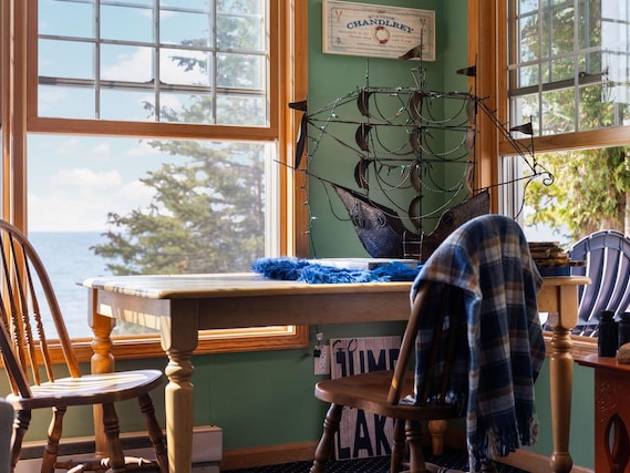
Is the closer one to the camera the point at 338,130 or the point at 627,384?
the point at 627,384

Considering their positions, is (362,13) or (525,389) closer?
(525,389)

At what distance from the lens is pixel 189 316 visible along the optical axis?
8.36 ft

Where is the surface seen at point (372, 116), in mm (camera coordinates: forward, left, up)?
(4009, -253, 526)

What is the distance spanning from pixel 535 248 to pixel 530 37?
1147 millimetres

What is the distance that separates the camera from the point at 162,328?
257 centimetres

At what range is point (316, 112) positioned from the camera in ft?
13.1

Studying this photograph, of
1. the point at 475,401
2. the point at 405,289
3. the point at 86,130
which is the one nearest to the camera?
the point at 475,401

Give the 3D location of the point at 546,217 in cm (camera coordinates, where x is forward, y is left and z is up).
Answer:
(594, -151, 12)

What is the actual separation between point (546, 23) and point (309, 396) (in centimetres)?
186

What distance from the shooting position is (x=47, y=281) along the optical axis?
3148mm

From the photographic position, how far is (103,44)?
3692 millimetres

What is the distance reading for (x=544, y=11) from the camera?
148 inches

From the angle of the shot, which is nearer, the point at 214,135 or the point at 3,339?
the point at 3,339

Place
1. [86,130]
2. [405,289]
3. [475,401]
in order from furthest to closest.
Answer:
1. [86,130]
2. [405,289]
3. [475,401]

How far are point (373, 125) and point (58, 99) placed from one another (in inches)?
50.0

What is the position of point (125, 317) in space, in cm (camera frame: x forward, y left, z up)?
(290, 60, -26)

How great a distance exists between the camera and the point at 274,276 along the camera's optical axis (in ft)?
10.2

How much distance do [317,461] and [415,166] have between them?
56.2 inches

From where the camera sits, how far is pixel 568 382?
3214 millimetres

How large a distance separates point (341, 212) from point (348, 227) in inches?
3.1

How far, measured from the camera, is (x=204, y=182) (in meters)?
4.04

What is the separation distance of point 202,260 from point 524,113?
1560mm
